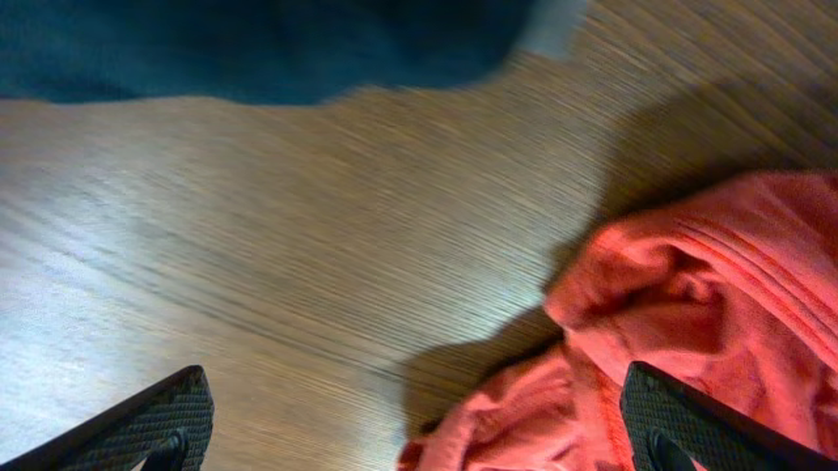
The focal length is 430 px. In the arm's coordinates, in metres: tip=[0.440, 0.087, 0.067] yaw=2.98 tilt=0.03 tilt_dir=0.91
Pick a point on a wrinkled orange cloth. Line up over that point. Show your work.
Wrinkled orange cloth: at (697, 289)
Spot straight below the gripper: (421, 233)
Error right in the image ≈ 0.096 m
Error up in the image ≈ -0.010 m
Image right, in the arm's axes = (cos(yaw), sin(yaw)) = (cos(2.98), sin(2.98)) = (-0.987, 0.161)
Image up, in the arm's axes = (-sin(yaw), cos(yaw)) = (-0.161, -0.987)
Move = error right × image right + error up × image up = 0.096 × (-0.987, 0.161) + (-0.010) × (-0.161, -0.987) = (-0.093, 0.025) m
New position = tip + move = (0.440, 0.087) + (-0.093, 0.025) = (0.347, 0.112) m
Distance to move = √((-0.093)² + 0.025²) = 0.096 m
Already lined up (within 0.02 m)? 0.096 ≥ 0.02, so no
